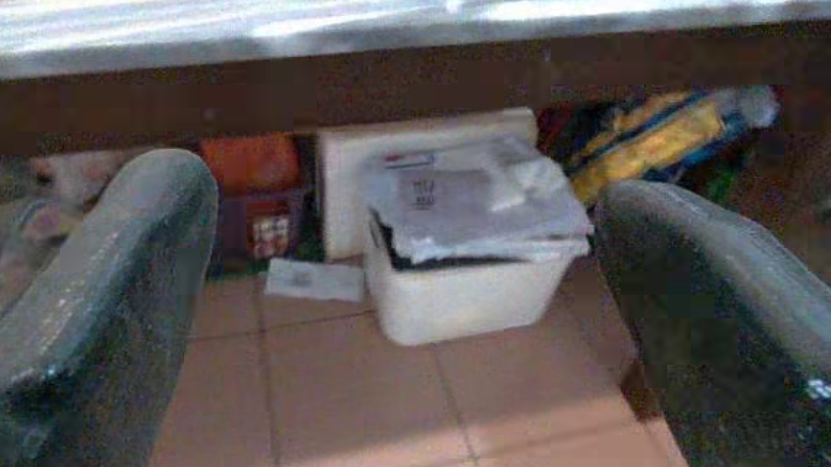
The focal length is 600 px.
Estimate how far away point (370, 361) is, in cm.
94.8
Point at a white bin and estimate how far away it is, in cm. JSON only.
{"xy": [475, 299], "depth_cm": 91.3}
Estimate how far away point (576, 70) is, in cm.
41.5
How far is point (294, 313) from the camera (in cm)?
101.4
